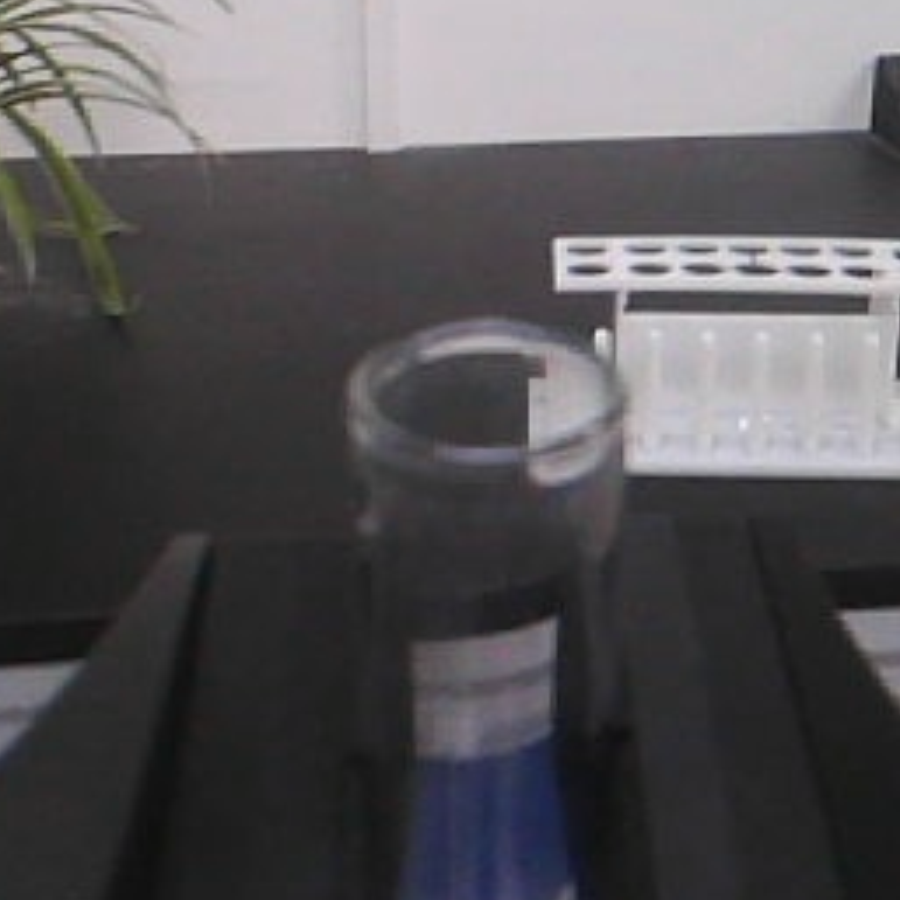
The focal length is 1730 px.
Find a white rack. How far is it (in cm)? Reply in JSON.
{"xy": [765, 390], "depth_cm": 91.1}
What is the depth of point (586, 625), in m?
0.099
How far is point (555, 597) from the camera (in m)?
0.099
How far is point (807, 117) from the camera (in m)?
1.516
